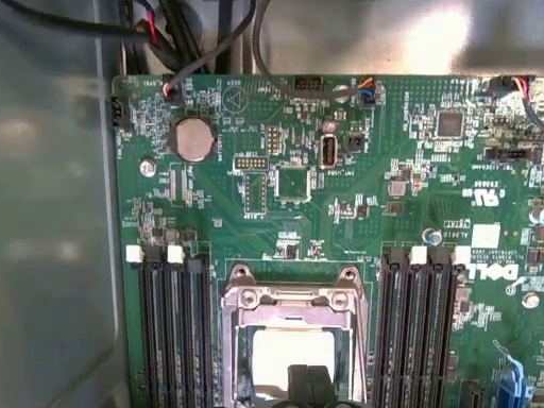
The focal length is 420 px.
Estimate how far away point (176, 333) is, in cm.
22.4
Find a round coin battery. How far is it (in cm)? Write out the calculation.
Pixel: (192, 137)
Endpoints: (194, 117), (194, 162)
Span in pixels = 162 - 117 = 45 px
Real span: about 2.1 cm
Depth = focal length * real span / span in pixels = 420 * 2.1 / 45 = 19.6 cm
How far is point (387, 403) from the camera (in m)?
0.224
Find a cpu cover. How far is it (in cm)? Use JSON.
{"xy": [288, 301], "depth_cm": 21.3}
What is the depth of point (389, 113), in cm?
19.6
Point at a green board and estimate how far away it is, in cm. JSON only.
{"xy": [379, 181], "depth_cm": 20.2}
